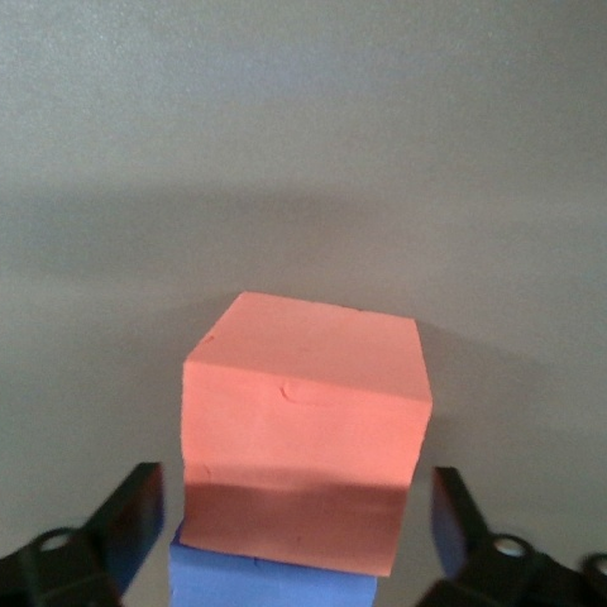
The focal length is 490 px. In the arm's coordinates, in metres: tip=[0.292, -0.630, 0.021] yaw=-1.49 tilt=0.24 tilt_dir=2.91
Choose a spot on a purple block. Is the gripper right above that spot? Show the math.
Purple block: at (263, 584)
Going straight down, the gripper lands at: (298, 494)
Gap right in the image: about -0.005 m
Gap up in the image: about -0.006 m
Image right, in the arm's axes = (cos(yaw), sin(yaw)) = (cos(-1.49), sin(-1.49)) = (0.081, -0.997)
Image up, in the arm's axes = (-sin(yaw), cos(yaw)) = (0.997, 0.081)
Move = gap right * image right + gap up * image up = -0.005 * (0.081, -0.997) + (-0.006) * (0.997, 0.081) = (-0.006, 0.004) m
New position = tip + move = (0.292, -0.630) + (-0.006, 0.004) = (0.286, -0.626) m
Distance to move = sqrt((-0.006)^2 + 0.004^2) = 0.007 m
Lined up (within 0.02 m)? 0.007 < 0.02, so yes
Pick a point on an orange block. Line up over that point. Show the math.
Orange block: at (300, 431)
Going straight down, the gripper lands at: (298, 494)
Gap right in the image: about 0.007 m
Gap up in the image: about 0.044 m
Image right, in the arm's axes = (cos(yaw), sin(yaw)) = (cos(-1.49), sin(-1.49)) = (0.081, -0.997)
Image up, in the arm's axes = (-sin(yaw), cos(yaw)) = (0.997, 0.081)
Move = gap right * image right + gap up * image up = 0.007 * (0.081, -0.997) + 0.044 * (0.997, 0.081) = (0.044, -0.003) m
New position = tip + move = (0.292, -0.630) + (0.044, -0.003) = (0.336, -0.633) m
Distance to move = sqrt(0.044^2 + (-0.003)^2) = 0.044 m
Lined up already (within 0.02 m)? 0.044 >= 0.02, so no
